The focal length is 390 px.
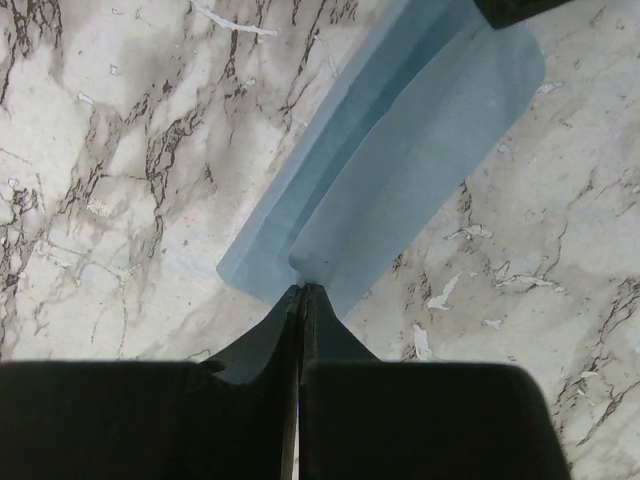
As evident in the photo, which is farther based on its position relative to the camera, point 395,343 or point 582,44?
point 395,343

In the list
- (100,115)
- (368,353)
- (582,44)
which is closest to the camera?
(368,353)

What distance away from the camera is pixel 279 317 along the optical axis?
0.352 feet

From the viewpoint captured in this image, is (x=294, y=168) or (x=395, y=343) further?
(x=395, y=343)

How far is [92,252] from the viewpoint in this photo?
0.578ft

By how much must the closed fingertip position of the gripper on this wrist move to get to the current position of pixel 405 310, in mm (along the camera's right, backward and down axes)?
(43, -23, 10)

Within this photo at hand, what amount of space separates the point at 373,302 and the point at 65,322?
0.15 meters

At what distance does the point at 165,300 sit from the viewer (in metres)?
0.18

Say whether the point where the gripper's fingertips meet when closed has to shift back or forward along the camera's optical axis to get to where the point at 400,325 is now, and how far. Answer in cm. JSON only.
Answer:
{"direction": "forward", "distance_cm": 2.6}

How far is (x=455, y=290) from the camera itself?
16.8cm

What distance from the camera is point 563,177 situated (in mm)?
151

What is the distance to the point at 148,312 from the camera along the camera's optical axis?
7.20 inches

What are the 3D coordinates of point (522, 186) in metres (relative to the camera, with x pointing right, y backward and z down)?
(0.078, -0.153, -0.023)

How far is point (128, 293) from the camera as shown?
181 mm

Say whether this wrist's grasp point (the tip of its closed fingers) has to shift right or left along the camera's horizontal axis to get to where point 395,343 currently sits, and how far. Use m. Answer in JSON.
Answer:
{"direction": "right", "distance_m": 0.040}

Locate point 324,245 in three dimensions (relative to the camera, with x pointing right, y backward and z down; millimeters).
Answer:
(0, -164, 0)

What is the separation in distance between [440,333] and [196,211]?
0.391 ft

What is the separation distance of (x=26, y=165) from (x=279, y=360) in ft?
0.52

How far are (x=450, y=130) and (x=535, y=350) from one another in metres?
0.10

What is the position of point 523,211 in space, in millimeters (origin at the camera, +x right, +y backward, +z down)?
(80, -156, -13)

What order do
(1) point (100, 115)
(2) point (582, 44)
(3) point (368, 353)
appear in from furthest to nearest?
(1) point (100, 115) → (2) point (582, 44) → (3) point (368, 353)

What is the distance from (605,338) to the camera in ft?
0.55

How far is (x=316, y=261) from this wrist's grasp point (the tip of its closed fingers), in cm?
2.1

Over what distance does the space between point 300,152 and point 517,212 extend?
3.54 inches

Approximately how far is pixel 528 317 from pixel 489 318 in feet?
0.05

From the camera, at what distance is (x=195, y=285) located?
0.580 feet

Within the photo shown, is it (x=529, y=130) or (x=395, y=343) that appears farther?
(x=395, y=343)
